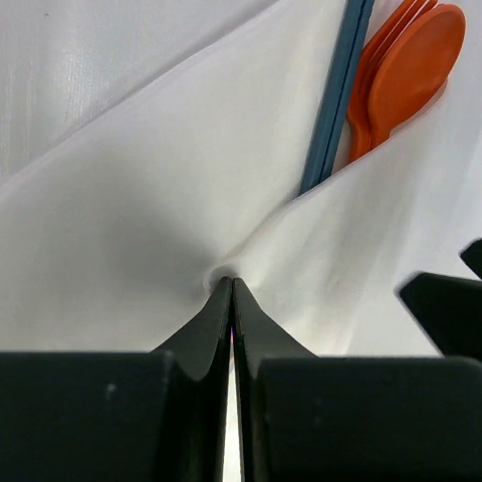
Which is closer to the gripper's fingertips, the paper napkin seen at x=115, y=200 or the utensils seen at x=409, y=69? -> The paper napkin is the closer one.
